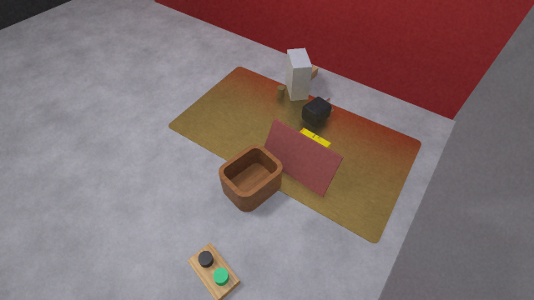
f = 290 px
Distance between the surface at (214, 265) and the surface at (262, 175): 16.0 centimeters
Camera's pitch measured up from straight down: 38°
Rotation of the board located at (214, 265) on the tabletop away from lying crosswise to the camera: 49°
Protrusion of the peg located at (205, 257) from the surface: 1.3 centimeters
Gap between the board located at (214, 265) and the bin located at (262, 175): 6.7 centimeters
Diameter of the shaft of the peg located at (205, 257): 1.9 centimeters
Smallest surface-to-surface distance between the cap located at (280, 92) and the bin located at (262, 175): 17.2 centimeters
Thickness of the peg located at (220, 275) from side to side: 1.9 centimeters
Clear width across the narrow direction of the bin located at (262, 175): 5.7 centimeters
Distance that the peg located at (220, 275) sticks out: 1.4 centimeters
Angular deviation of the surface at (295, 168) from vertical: 30°
